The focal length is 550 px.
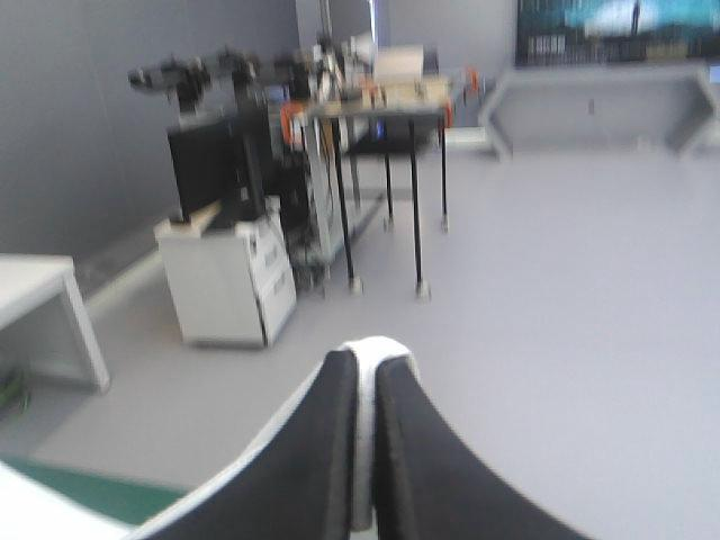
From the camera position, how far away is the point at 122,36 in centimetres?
288.8

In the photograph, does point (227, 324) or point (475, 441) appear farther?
point (227, 324)

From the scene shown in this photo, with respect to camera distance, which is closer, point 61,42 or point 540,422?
point 540,422

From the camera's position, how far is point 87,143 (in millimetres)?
2717

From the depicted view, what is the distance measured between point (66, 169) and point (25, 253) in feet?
1.437

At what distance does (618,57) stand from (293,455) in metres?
4.548

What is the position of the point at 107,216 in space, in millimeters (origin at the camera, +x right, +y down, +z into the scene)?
(-1297, -141, 2888)

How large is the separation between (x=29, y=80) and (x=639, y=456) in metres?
2.656

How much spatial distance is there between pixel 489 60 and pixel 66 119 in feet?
9.882

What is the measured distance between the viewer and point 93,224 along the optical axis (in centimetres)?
280.2

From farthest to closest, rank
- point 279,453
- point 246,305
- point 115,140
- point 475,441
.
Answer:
point 115,140
point 246,305
point 475,441
point 279,453

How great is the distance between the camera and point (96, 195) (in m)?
2.801

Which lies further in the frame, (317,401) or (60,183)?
(60,183)

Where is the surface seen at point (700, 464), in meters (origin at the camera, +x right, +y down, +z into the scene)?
(0.886, 0.572, 1.453)

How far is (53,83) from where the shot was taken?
2.510 meters

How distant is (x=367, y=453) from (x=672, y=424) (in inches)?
70.77

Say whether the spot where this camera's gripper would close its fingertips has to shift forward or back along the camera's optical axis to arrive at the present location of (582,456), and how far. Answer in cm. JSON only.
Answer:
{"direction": "forward", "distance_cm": 138.3}

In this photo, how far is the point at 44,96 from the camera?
8.105 ft

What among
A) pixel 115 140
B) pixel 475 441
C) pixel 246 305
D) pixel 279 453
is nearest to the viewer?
pixel 279 453

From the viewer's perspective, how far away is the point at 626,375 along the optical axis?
181.2cm

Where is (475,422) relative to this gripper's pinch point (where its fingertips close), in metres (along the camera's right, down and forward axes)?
(0.343, 0.496, 1.529)

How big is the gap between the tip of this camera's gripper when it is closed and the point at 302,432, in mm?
39

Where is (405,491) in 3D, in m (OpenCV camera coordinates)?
(0.006, 0.031, 0.070)

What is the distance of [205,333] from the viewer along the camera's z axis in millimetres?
2250

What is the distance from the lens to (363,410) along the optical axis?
10.4 cm

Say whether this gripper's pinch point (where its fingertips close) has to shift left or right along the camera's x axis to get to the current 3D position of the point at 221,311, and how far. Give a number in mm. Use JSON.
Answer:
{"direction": "left", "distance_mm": 541}

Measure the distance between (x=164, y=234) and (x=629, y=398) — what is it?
1.677 m
